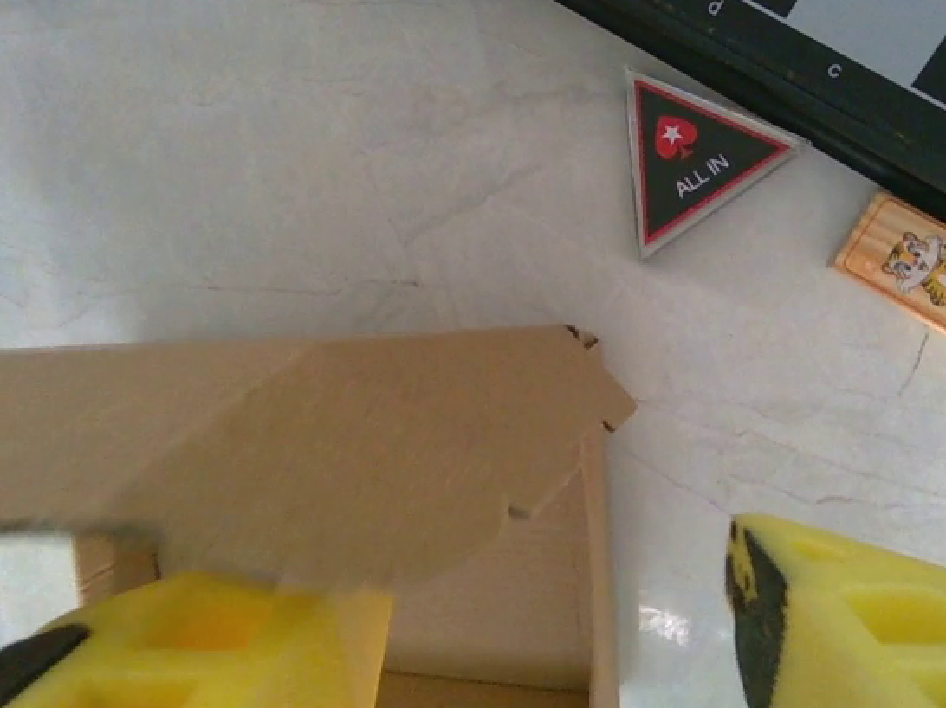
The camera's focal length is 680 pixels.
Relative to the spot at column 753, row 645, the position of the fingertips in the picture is higher.
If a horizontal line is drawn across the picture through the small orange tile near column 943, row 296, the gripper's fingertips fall below it.
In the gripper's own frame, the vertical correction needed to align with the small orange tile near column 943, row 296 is 2 cm down.
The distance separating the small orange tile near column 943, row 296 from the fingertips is 17 cm.
